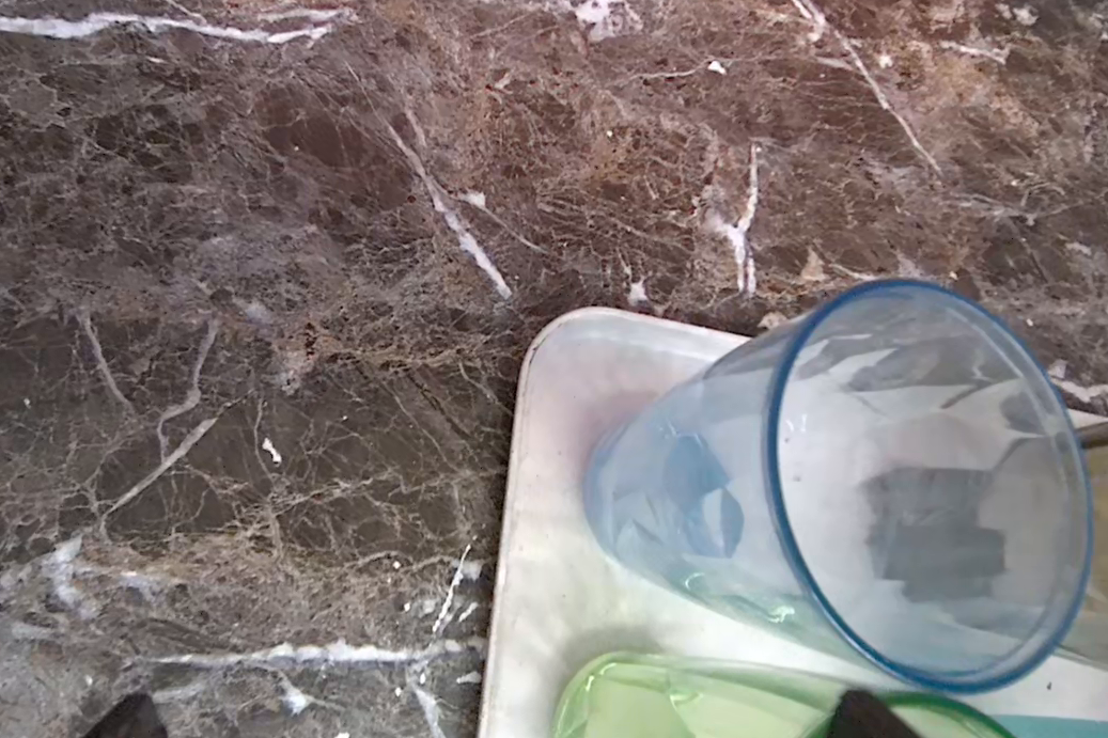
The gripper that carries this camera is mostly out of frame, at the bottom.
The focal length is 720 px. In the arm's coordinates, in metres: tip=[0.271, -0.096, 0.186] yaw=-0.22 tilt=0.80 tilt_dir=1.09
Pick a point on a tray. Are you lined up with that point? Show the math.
Tray: at (512, 547)
Going straight down, the gripper lands at: (368, 620)
Gap right in the image: about 0.051 m
Gap up in the image: about 0.023 m
Image right, in the arm's axes = (cos(yaw), sin(yaw)) = (cos(-0.22), sin(-0.22)) = (0.976, -0.218)
Image up, in the arm's axes = (-sin(yaw), cos(yaw)) = (0.218, 0.976)
Move = gap right * image right + gap up * image up = 0.051 * (0.976, -0.218) + 0.023 * (0.218, 0.976) = (0.055, 0.011) m
Target = tip + move = (0.271, -0.096) + (0.055, 0.011) = (0.326, -0.085) m
Distance to move = sqrt(0.055^2 + 0.011^2) = 0.056 m
Lined up (within 0.02 m)? 0.056 >= 0.02, so no
